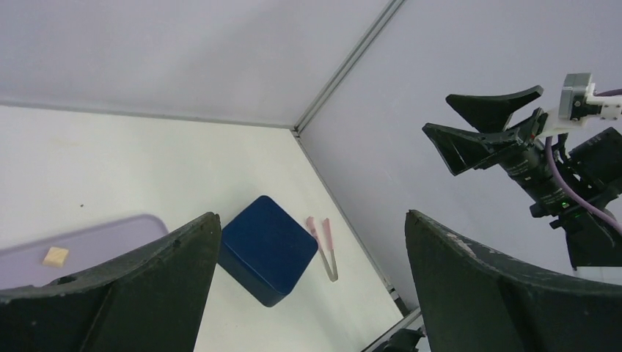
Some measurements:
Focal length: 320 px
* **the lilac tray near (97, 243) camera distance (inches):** 21.0
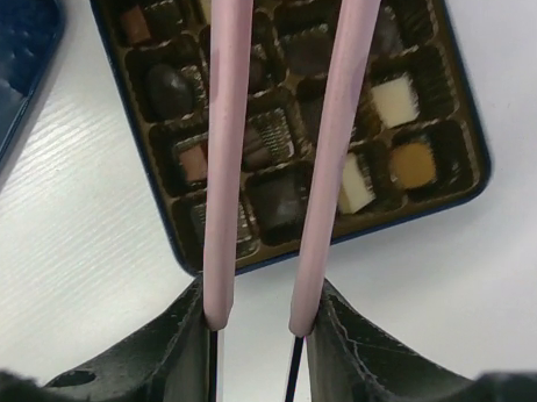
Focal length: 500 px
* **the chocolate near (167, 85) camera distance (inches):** 11.6
